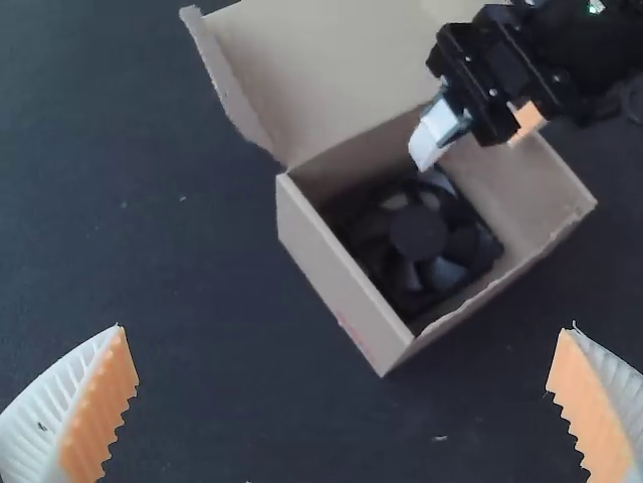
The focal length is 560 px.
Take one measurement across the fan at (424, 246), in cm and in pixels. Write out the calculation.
True size: about 9.2 cm
Opposite edges: (381, 189), (457, 290)
Size in pixels = sqrt((457 - 381)^2 + (290 - 189)^2) = 126 px
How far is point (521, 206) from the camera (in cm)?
38.4
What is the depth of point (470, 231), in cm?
38.0
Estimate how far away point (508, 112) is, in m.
0.27
